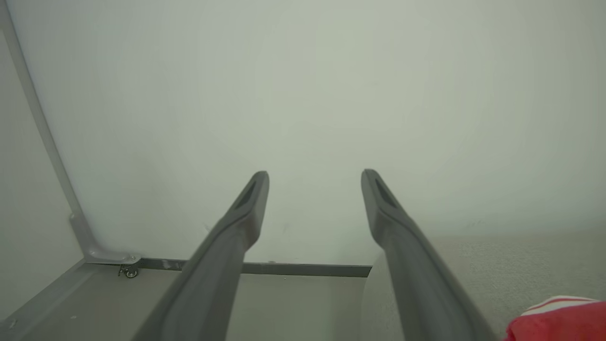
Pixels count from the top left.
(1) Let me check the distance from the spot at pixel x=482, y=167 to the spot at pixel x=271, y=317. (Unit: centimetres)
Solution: roughly 76.7 centimetres
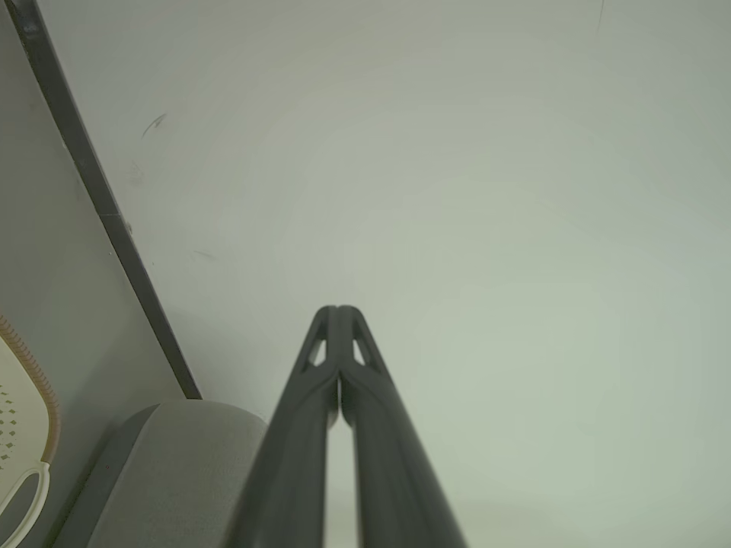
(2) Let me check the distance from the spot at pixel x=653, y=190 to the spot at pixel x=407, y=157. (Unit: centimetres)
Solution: roughly 50.2 centimetres
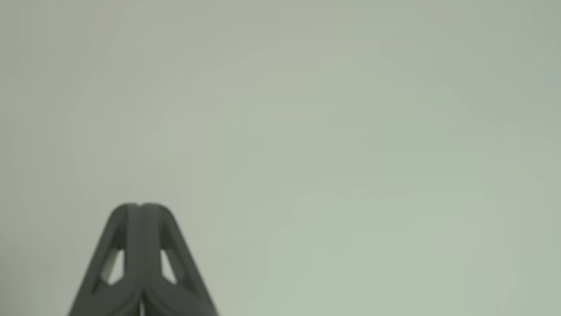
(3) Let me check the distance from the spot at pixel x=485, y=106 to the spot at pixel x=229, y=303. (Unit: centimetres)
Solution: roughly 55.5 centimetres
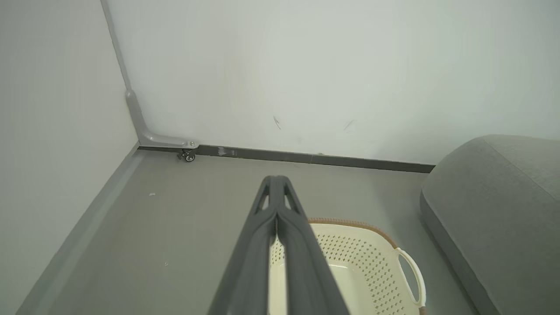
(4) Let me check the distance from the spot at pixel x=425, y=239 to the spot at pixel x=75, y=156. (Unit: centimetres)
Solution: roughly 106.8 centimetres
